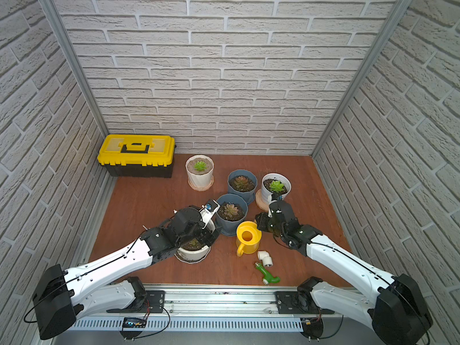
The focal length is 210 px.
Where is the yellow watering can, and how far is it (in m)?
(247, 240), 0.788 m
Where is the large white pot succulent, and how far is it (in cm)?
(192, 251), 73.4 cm
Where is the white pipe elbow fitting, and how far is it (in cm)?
(267, 260), 82.6 cm
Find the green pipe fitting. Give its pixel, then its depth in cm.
(268, 277), 80.1 cm
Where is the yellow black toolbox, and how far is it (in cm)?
(152, 156), 102.4 cm
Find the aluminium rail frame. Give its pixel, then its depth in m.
(241, 309), 0.757 m
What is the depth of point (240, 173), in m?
0.998
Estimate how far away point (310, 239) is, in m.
0.576
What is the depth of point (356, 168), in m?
0.922
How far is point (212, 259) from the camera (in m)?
0.855
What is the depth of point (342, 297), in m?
0.553
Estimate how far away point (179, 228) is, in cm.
55.3
